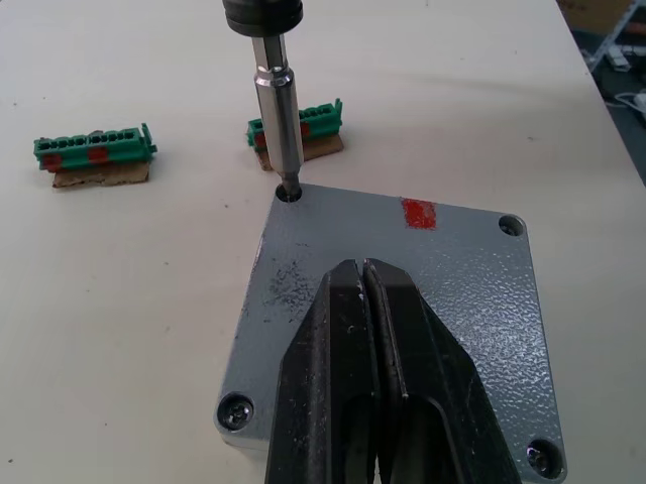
Who's closer to the camera, the spot at pixel [250, 417] or the spot at pixel [137, 196]?
spot at pixel [250, 417]
The spot at pixel [259, 356] vs the spot at pixel [588, 121]: is the first one nearer the camera? Yes or no?
yes
Identify the one closer to the camera: the spot at pixel [90, 182] or the spot at pixel [164, 317].
spot at pixel [164, 317]
Distance between the spot at pixel [164, 317] and the spot at pixel [137, 196] please
In inches, please.
2.5
Compute the norm of the vector from the spot at pixel [69, 146] to the spot at pixel [588, 121]. In inches, please.
11.2
If I'm looking through this camera, how far away is the spot at pixel [69, 146], in inches?
6.9
